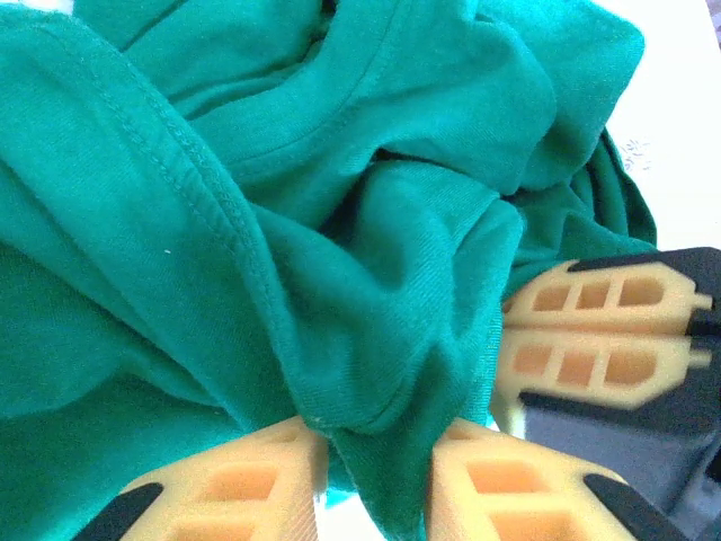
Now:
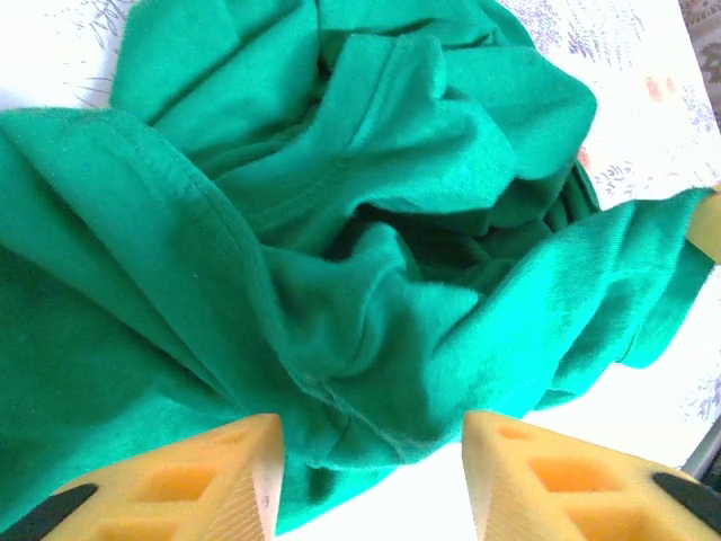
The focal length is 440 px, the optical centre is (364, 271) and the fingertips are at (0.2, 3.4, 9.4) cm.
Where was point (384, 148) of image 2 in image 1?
[404, 81]
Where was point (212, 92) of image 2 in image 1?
[196, 13]
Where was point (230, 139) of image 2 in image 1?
[219, 75]
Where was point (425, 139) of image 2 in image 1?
[453, 69]
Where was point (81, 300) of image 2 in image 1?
[24, 260]
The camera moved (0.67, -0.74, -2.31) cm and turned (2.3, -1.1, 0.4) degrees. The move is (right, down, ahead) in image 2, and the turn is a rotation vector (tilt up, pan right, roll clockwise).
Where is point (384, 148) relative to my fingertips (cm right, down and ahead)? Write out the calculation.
In image 1: (404, 81)
Lens distortion: small
With the camera's turn undone = (404, 81) rotated by (-2.3, 1.1, -0.4) degrees = (411, 101)
Parallax in y = 101 - 148 = -47 px
Pixels from centre = 101 - 271 = -170 px
Depth = (focal length * move down - pixels from centre * move ahead) / parallax = (440 * (-0.74) - (-170) * (-2.31)) / (-47) = (-325.6 - 392.7) / (-47) = -718.3 / (-47) = 15.3 cm
Right of the camera = (x - centre x) * depth / focal length = (384 - 364) * 15.3 / 440 = 0.7 cm
Down from the camera = (y - centre y) * depth / focal length = (148 - 271) * 15.3 / 440 = -4.3 cm
Offset = (right, down, depth) - fingertips = (0.7, -4.3, 15.3) - (0.2, 3.4, 9.4) = (0.5, -7.7, 5.9) cm
Would the fingertips close on that exact spot? no
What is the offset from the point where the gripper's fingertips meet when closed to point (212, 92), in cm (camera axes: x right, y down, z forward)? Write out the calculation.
In image 1: (196, 13)
Lens distortion: small
With the camera's turn undone = (196, 13) rotated by (-2.3, 1.1, -0.4) degrees = (208, 39)
Parallax in y = 39 - 92 = -53 px
Pixels from centre = 39 - 271 = -232 px
Depth = (focal length * move down - pixels from centre * move ahead) / parallax = (440 * (-0.74) - (-232) * (-2.31)) / (-53) = (-325.6 - 535.92) / (-53) = -861.52 / (-53) = 16.3 cm
Right of the camera = (x - centre x) * depth / focal length = (212 - 364) * 16.3 / 440 = -5.6 cm
Down from the camera = (y - centre y) * depth / focal length = (92 - 271) * 16.3 / 440 = -6.6 cm
Offset = (right, down, depth) - fingertips = (-5.6, -6.6, 16.3) - (0.2, 3.4, 9.4) = (-5.8, -10.0, 6.9) cm
Would the fingertips close on that exact spot? no
